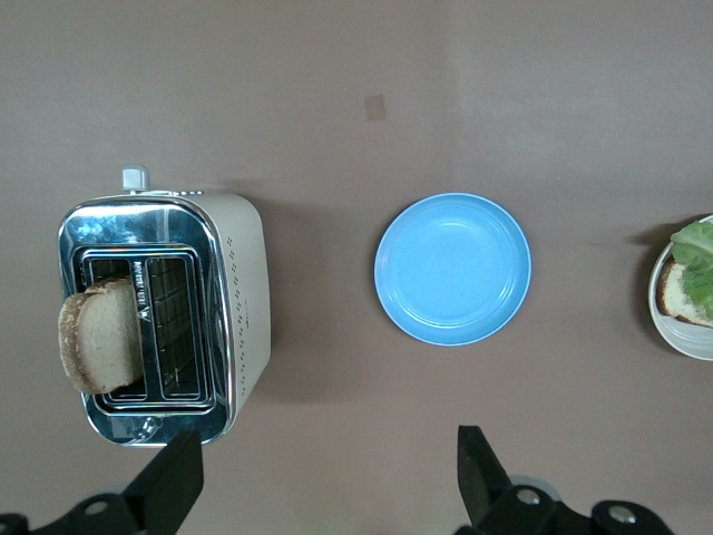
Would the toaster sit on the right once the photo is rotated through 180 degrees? Yes.
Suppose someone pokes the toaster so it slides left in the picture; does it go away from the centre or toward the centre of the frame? Away from the centre.
